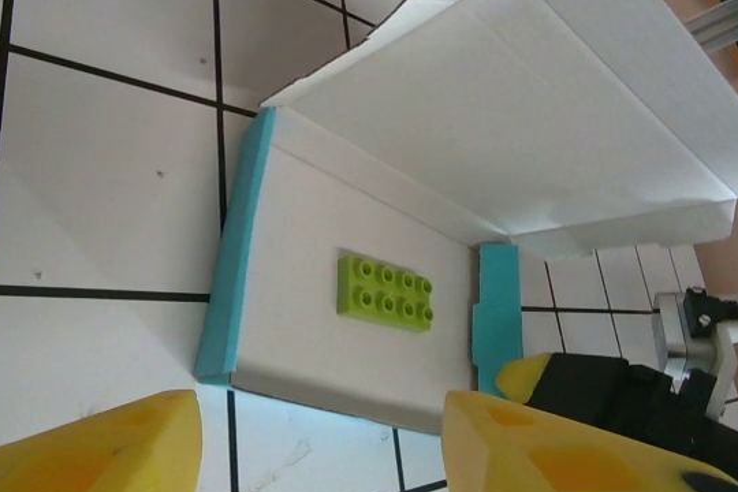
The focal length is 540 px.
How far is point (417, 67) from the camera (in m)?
0.22
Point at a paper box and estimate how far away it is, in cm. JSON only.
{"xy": [535, 105], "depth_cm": 23.0}
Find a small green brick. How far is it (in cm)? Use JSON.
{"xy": [386, 294], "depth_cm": 29.8}
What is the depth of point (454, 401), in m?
0.09
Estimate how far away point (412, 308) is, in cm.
30.8
